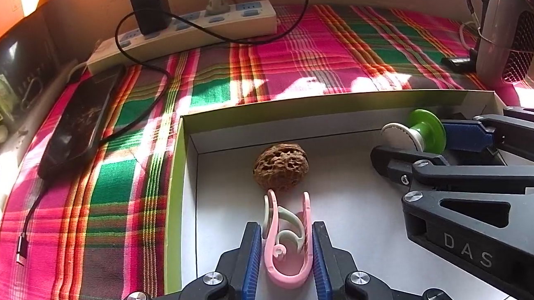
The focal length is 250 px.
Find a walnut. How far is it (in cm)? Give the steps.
Pixel: (280, 167)
Endpoints: (261, 186), (300, 147)
Size in the image = sqrt((300 - 261)**2 + (186 - 147)**2) = 55 px
Actual size ~ 2.9 cm
Distance = focal length * actual size / size in the image = 250 * 2.9 / 55 = 13.2 cm
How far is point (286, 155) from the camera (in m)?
0.129
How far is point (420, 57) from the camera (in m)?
0.249
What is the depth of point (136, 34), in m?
0.264
